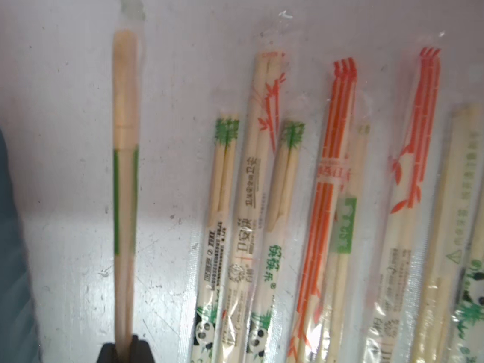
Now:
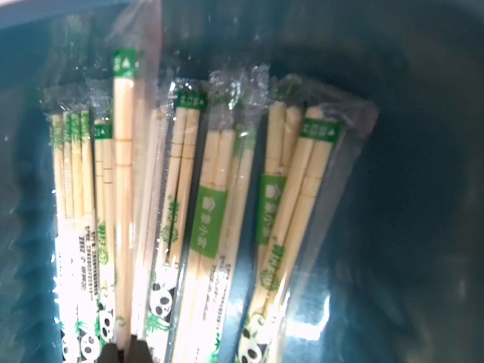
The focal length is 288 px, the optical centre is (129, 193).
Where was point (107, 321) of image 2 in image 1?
out of view
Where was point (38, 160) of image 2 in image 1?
out of view
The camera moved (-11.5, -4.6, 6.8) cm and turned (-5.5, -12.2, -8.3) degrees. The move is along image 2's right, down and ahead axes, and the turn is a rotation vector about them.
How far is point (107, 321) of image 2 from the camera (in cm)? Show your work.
In image 1: out of view, so can't triangulate
Depth ~ 14.9 cm
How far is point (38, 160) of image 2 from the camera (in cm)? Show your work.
In image 1: out of view, so can't triangulate
Depth ~ 15.0 cm
